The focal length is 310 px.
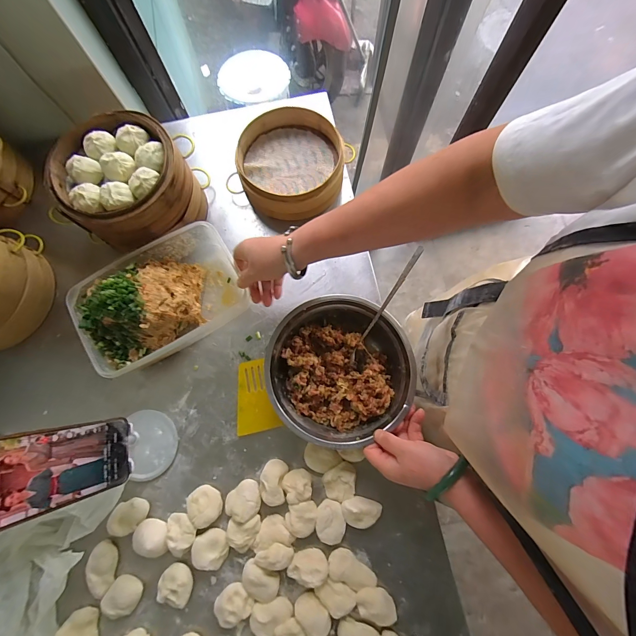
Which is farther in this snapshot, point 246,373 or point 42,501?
point 246,373

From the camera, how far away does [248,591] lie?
0.40 m

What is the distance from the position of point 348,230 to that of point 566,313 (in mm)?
205

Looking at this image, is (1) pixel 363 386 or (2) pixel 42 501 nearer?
(2) pixel 42 501

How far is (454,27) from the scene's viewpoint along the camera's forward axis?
23.77 inches

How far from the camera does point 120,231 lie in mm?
432

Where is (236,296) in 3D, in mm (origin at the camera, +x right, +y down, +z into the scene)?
(-132, -35, 501)

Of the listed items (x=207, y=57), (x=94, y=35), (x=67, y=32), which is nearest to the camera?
(x=67, y=32)

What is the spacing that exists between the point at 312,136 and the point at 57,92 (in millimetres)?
413

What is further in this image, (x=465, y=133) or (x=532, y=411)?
(x=465, y=133)

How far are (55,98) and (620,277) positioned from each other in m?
0.76

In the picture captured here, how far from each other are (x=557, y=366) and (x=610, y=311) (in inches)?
1.85

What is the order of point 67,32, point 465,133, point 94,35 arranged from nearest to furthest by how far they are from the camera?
point 67,32, point 94,35, point 465,133

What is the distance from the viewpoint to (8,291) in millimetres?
444

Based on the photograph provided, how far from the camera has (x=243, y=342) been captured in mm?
490

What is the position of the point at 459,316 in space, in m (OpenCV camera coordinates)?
(0.191, -0.002, 0.421)

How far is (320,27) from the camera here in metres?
1.29

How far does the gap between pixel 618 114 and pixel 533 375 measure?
0.558 feet

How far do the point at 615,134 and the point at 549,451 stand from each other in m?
0.20

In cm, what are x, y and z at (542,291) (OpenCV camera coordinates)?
(16.4, -2.0, 22.7)

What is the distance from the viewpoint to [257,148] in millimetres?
532

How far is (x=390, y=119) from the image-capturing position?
140.9 cm

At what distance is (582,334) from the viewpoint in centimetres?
19.7
